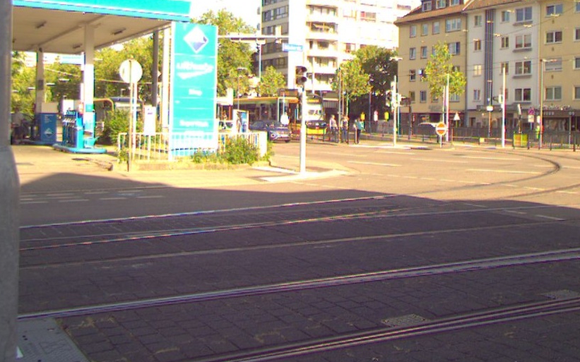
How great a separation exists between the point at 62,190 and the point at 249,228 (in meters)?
6.16

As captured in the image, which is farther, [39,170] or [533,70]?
[533,70]

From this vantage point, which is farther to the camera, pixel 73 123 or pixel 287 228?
pixel 73 123

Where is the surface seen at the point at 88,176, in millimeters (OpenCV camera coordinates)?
(-4509, -102, 15613)

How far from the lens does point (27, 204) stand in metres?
10.8

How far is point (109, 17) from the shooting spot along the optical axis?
2502 cm

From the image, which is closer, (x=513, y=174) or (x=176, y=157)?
(x=513, y=174)

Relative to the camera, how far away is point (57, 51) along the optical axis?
41.3m

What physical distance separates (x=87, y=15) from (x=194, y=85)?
7.24 metres

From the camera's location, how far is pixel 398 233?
821 centimetres

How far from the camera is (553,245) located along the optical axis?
25.4 ft

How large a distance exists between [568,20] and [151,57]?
49.9 meters

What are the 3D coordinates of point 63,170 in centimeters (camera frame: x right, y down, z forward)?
(-534, -25, 1640)

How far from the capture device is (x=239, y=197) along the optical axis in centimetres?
1184

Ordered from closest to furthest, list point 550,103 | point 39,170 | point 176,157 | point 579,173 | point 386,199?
point 386,199 → point 39,170 → point 579,173 → point 176,157 → point 550,103

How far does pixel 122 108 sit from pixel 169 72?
16.4 meters

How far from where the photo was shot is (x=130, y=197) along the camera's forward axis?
1163 centimetres

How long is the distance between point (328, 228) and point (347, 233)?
1.16 ft

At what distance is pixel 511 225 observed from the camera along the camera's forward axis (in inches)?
352

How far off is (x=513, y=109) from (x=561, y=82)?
6.78m

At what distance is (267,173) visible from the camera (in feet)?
57.0

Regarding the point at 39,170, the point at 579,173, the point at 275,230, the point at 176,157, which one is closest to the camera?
the point at 275,230

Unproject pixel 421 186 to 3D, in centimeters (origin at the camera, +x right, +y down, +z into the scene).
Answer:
(257, 9, 1366)
